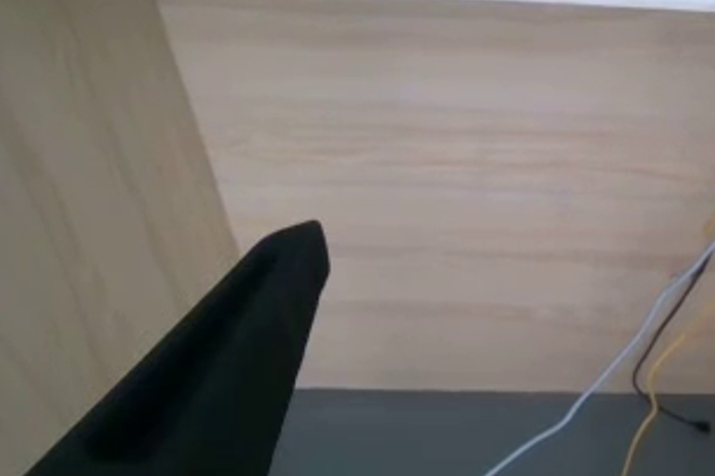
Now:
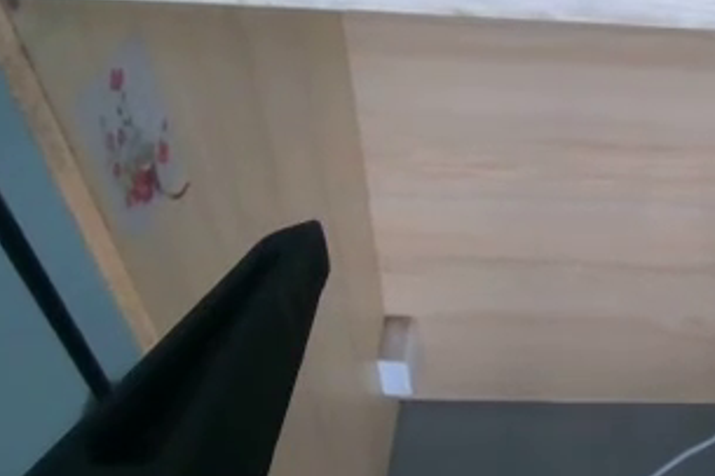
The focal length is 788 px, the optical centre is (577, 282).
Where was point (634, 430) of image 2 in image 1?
[514, 418]
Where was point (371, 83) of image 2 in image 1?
[194, 67]
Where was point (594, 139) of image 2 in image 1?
[425, 123]
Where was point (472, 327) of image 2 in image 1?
[342, 312]
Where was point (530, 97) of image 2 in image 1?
[354, 81]
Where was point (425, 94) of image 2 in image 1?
[249, 78]
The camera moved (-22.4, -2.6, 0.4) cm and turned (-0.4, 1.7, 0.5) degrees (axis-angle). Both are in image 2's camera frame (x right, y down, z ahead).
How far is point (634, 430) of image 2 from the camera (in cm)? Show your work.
Match in image 1: (514, 418)
Lens distortion: small
Corrected for the turn = (514, 418) rotated by (0.4, -1.7, -0.5) degrees = (492, 413)
Disparity in x = 492 - 634 = -142 px
Pixels from centre = 492 - 577 = -85 px
Depth = (focal length × move right - pixels from centre × move ahead) / disparity = (788 × (-22.4) - (-85) × 0.4) / (-142) = (-17651.2 - (-34)) / (-142) = -17617.2 / (-142) = 124.1 cm
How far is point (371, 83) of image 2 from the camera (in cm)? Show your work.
Match in image 1: (194, 67)
Lens distortion: small
Corrected for the turn = (194, 67) rotated by (0.4, -1.7, -0.5) degrees = (162, 61)
Disparity in x = 162 - 371 = -209 px
Pixels from centre = 162 - 577 = -415 px
Depth = (focal length × move right - pixels from centre × move ahead) / disparity = (788 × (-22.4) - (-415) × 0.4) / (-209) = (-17651.2 - (-166)) / (-209) = -17485.2 / (-209) = 83.7 cm
